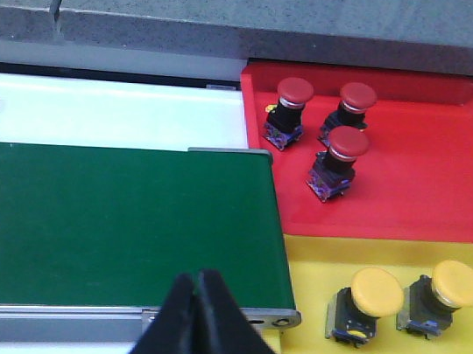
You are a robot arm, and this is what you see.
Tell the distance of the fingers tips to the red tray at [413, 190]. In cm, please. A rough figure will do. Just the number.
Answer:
43
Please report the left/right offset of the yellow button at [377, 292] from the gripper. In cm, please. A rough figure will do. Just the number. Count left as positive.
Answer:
-13
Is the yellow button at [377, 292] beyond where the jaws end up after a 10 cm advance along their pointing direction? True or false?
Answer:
true
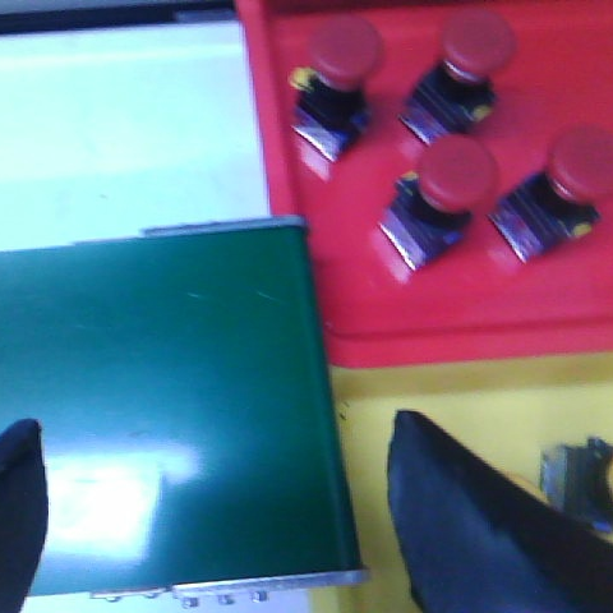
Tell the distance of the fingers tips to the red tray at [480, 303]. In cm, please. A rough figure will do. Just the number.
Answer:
28
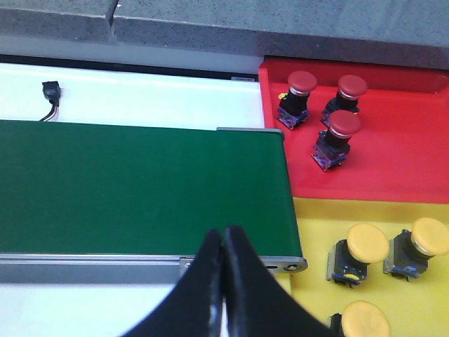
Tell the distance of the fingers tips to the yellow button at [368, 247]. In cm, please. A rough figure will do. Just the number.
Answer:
23
